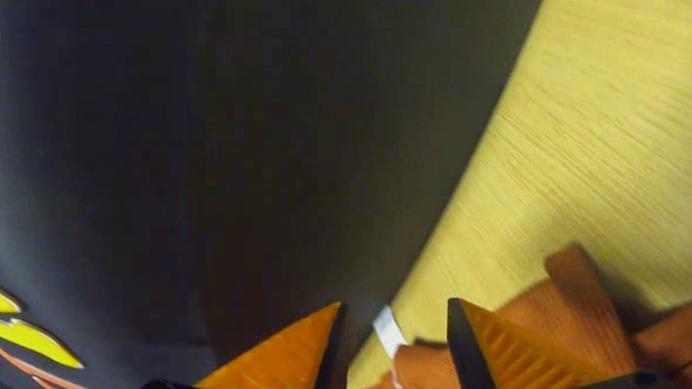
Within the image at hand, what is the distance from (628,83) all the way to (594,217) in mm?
98

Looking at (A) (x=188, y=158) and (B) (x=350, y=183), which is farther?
(B) (x=350, y=183)

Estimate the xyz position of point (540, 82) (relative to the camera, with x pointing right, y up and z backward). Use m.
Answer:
(0.144, 0.092, -0.241)

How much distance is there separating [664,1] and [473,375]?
0.242m

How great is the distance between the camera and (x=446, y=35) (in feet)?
0.665

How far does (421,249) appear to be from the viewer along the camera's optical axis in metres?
0.365

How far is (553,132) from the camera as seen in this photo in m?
0.232

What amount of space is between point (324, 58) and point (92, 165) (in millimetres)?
131

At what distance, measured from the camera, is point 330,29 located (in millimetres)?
166

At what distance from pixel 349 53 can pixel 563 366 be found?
17.9 centimetres

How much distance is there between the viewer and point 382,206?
280mm

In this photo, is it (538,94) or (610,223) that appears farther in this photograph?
(538,94)

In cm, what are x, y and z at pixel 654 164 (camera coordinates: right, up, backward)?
(16.9, 1.2, -15.7)

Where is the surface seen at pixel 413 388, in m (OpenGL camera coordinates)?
(0.061, -0.234, -0.343)

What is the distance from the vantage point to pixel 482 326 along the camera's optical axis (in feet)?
0.398

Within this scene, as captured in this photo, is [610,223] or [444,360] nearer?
[610,223]

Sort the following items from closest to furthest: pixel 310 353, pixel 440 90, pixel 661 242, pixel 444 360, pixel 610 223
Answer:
1. pixel 310 353
2. pixel 661 242
3. pixel 610 223
4. pixel 440 90
5. pixel 444 360

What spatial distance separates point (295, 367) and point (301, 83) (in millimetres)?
143

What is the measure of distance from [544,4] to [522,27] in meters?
0.032

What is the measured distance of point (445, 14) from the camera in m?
0.192

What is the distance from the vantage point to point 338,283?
31.9 centimetres

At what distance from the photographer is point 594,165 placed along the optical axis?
198 millimetres

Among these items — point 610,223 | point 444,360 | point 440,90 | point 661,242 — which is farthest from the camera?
point 444,360
